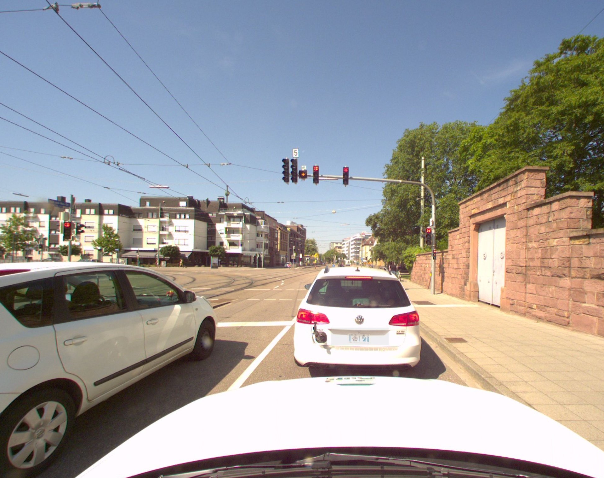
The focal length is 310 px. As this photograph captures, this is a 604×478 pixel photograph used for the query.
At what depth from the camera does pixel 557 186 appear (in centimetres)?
1370

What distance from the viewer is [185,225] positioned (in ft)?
229

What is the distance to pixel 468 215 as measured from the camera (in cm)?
1101

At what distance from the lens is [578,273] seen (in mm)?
5372

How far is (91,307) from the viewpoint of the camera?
341cm

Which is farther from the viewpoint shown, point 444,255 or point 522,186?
point 444,255

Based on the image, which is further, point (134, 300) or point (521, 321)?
point (521, 321)

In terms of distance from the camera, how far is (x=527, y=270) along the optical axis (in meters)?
7.03

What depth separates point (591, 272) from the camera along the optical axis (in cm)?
499

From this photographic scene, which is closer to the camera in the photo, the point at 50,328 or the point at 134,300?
the point at 50,328

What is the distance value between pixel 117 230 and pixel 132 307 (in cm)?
7384

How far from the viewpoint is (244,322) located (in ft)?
25.6

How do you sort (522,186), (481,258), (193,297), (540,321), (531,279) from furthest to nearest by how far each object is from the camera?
(481,258)
(522,186)
(531,279)
(540,321)
(193,297)

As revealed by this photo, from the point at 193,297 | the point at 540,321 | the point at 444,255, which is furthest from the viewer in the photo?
the point at 444,255

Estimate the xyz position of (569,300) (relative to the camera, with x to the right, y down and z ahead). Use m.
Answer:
(5.58, 1.25, 5.56)

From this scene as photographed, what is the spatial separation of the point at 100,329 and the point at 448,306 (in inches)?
366

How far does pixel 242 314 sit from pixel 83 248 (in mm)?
72195

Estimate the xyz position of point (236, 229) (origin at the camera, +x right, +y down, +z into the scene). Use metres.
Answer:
(-14.69, -2.01, 74.44)

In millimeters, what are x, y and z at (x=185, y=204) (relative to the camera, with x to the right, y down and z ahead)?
(-25110, -7270, 73417)

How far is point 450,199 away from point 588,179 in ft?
28.7

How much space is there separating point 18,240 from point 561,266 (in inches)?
3510

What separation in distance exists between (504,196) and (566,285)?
3525mm

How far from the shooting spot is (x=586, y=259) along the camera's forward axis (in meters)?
5.21
